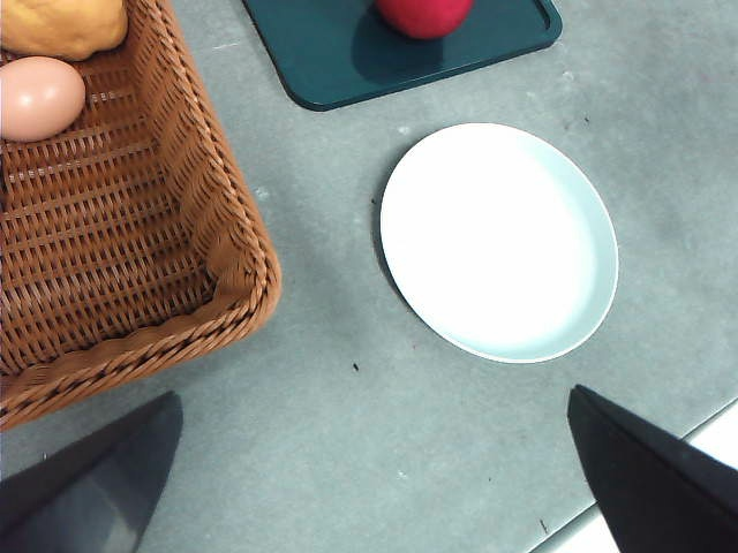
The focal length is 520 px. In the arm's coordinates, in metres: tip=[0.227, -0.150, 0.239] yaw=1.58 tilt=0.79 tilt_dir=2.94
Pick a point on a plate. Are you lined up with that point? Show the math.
Plate: pixel (498, 242)
Spot straight below the gripper: (306, 465)
Offset right in the image ≈ 0.135 m
Offset up in the image ≈ 0.160 m
Image right, in the arm's axes = (cos(yaw), sin(yaw)) = (cos(1.58), sin(1.58)) = (-0.009, 1.000)
Image up, in the arm's axes = (-sin(yaw), cos(yaw)) = (-1.000, -0.009)
Move = offset right · image right + offset up · image up = 0.135 · (-0.009, 1.000) + 0.160 · (-1.000, -0.009) = (-0.161, 0.134) m
Goal = tip + move = (0.227, -0.150) + (-0.161, 0.134) = (0.066, -0.016) m
Length of the move = √((-0.161)² + 0.134²) = 0.209 m
Lined up (within 0.02 m)? 0.209 ≥ 0.02, so no
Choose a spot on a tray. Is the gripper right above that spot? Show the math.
Tray: pixel (336, 52)
Spot straight below the gripper: (306, 465)
Offset right in the image ≈ 0.007 m
Offset up in the image ≈ 0.307 m
Image right, in the arm's axes = (cos(yaw), sin(yaw)) = (cos(1.58), sin(1.58)) = (-0.009, 1.000)
Image up, in the arm's axes = (-sin(yaw), cos(yaw)) = (-1.000, -0.009)
Move = offset right · image right + offset up · image up = 0.007 · (-0.009, 1.000) + 0.307 · (-1.000, -0.009) = (-0.307, 0.004) m
Goal = tip + move = (0.227, -0.150) + (-0.307, 0.004) = (-0.080, -0.146) m
Length of the move = √((-0.307)² + 0.004²) = 0.307 m
Lined up (within 0.02 m)? 0.307 ≥ 0.02, so no
